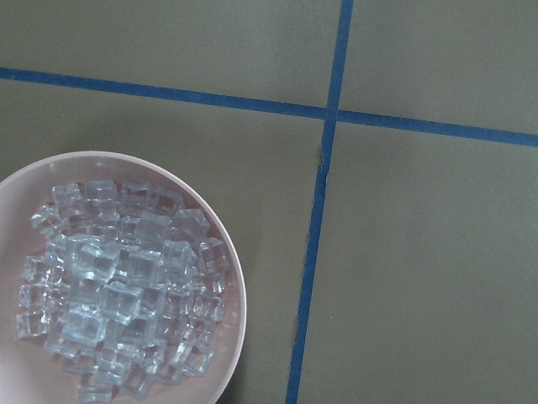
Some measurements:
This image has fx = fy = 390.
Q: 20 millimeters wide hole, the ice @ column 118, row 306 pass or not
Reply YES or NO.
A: NO.
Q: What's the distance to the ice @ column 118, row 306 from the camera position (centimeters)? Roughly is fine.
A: That's 30 centimeters.
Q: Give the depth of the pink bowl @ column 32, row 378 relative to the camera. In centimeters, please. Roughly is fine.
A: It's 30 centimeters away.
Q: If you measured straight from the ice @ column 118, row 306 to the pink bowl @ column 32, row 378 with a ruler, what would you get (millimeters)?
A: ~87 millimeters
